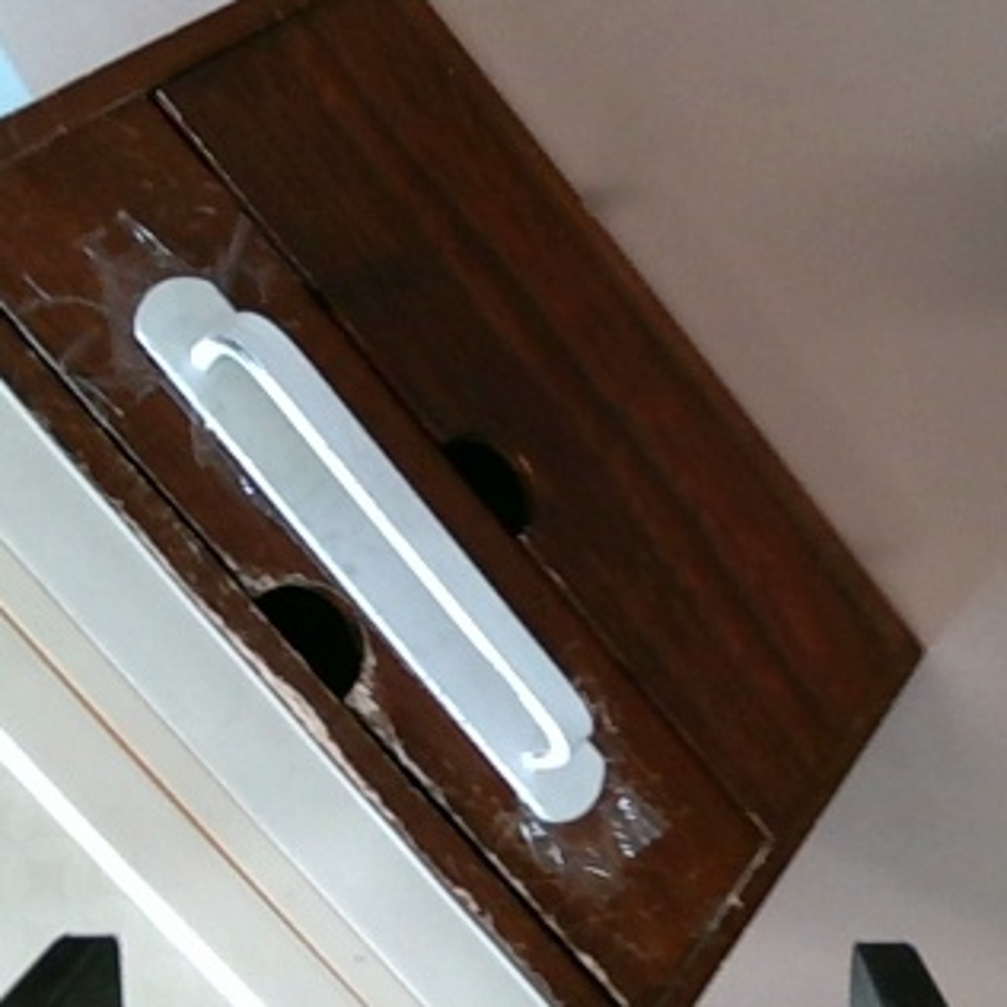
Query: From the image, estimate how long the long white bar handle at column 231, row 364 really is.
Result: Best guess, 209 mm.
